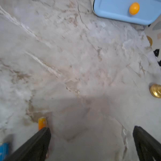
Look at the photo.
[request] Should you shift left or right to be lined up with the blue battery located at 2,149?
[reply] left
